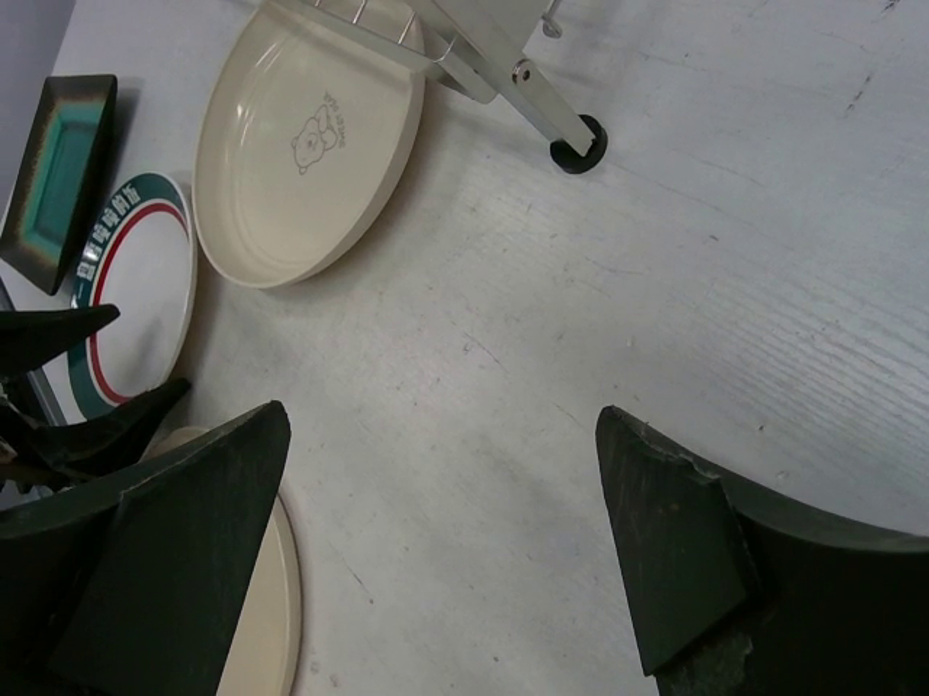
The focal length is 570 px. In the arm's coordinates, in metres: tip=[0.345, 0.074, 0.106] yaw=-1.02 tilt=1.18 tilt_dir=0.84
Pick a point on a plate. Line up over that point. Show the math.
Plate: at (311, 122)
Going straight down, the gripper lands at: (585, 439)
Gap right in the picture ≈ -0.169 m
Gap up in the picture ≈ 0.197 m
Picture right, in the arm's axes = (cos(yaw), sin(yaw)) = (cos(-1.02), sin(-1.02)) = (0.523, -0.852)
Picture up, in the arm's axes = (-sin(yaw), cos(yaw)) = (0.852, 0.523)
Move = gap right × picture right + gap up × picture up = -0.169 × (0.523, -0.852) + 0.197 × (0.852, 0.523) = (0.079, 0.247) m
Goal = tip + move = (0.345, 0.074) + (0.079, 0.247) = (0.424, 0.321) m
Distance to move = √(0.079² + 0.247²) = 0.259 m
Lined up before the move (within 0.02 m)? 0.259 ≥ 0.02, so no
